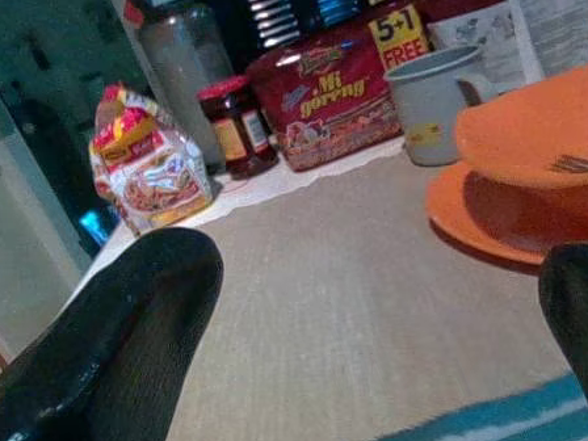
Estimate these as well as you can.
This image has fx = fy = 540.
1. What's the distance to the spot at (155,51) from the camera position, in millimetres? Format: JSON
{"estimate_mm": 611}
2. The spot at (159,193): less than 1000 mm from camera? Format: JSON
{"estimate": true}
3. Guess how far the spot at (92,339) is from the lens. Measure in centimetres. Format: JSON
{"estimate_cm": 6.7}
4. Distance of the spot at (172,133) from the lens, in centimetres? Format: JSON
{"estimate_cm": 55.0}
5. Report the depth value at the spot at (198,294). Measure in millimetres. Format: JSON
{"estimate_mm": 94}
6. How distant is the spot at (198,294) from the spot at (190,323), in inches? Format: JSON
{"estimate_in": 0.2}
